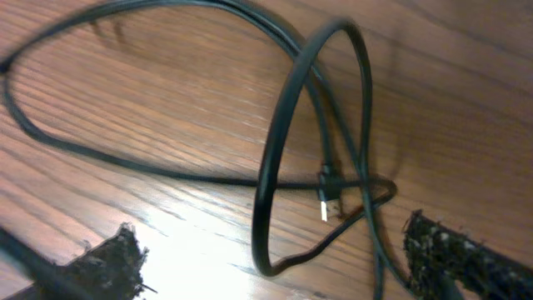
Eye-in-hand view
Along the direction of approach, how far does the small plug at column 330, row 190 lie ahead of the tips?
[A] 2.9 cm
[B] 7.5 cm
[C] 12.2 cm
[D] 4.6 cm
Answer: B
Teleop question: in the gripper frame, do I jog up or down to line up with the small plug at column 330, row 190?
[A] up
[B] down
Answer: B
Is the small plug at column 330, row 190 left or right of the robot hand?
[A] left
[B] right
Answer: B
